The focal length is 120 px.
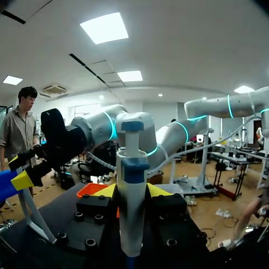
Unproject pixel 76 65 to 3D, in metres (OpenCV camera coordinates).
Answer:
(-1.296, -1.599, 2.140)

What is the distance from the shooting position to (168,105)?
16.923 feet

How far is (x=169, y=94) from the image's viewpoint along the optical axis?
13.752 ft

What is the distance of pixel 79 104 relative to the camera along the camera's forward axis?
529.4 cm

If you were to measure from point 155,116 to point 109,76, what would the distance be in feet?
9.35

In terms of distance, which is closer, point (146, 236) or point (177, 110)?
point (146, 236)

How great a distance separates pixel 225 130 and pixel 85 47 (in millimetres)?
6324

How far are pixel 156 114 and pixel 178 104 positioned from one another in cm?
115.9

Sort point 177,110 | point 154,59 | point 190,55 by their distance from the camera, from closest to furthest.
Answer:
point 190,55
point 154,59
point 177,110

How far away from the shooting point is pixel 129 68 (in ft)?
8.47

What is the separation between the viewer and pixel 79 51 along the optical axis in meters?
1.65

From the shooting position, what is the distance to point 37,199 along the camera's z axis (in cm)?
125.4

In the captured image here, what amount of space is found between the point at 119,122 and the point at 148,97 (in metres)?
4.72

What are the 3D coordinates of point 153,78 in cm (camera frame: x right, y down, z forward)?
(54.3, -161.5, 311.2)

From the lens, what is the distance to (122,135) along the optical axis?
285 mm

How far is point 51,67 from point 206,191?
416.5 cm

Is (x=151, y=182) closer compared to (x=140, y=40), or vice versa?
(x=140, y=40)

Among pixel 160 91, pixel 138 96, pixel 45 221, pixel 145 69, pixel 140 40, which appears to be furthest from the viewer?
pixel 138 96

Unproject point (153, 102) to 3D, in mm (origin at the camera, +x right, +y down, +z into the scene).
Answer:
(878, -1462, 5217)

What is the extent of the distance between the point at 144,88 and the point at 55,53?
9.480 ft

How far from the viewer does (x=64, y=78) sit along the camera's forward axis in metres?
2.63

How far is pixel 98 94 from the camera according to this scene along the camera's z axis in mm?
4095

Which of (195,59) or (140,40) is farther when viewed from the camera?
(195,59)
